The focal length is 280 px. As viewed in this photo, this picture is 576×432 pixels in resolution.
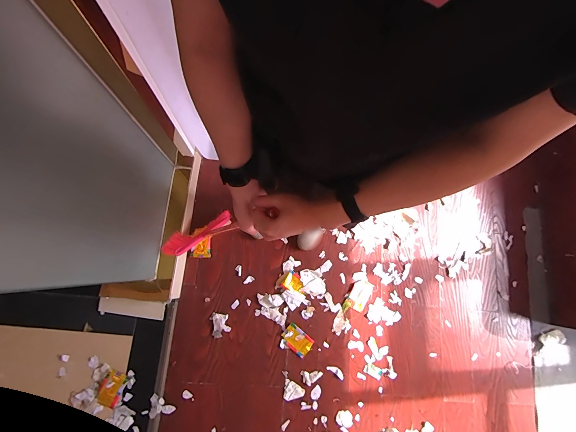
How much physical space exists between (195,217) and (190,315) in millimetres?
443

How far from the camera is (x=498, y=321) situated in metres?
1.398

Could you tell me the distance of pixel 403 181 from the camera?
0.369m

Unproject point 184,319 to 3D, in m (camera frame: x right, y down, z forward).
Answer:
(-0.462, 0.462, 1.254)

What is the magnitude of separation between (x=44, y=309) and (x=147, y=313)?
42.5 cm

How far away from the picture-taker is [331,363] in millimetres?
1271

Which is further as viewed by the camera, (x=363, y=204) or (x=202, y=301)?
(x=202, y=301)

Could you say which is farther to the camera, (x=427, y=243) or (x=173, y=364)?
(x=427, y=243)

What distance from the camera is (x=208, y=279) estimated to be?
1300 mm

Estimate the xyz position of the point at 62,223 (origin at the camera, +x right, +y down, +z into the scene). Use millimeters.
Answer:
(-573, 19, 712)

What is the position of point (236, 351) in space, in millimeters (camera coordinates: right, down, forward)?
(-229, 599, 1238)

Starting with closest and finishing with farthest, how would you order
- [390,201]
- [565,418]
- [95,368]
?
[390,201] → [95,368] → [565,418]

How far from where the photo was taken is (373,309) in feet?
4.394

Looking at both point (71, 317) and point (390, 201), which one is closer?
point (390, 201)

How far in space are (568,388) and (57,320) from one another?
251.9 cm

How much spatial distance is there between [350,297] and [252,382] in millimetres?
579

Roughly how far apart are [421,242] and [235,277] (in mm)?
942

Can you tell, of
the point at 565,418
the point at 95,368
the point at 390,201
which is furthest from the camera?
the point at 565,418

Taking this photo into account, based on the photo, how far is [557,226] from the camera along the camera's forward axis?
147.6 centimetres

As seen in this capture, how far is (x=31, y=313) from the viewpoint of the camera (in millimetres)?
1187

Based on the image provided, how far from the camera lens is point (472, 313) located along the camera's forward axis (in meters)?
1.397

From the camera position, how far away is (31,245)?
0.620 meters

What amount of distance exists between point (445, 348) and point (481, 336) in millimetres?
212
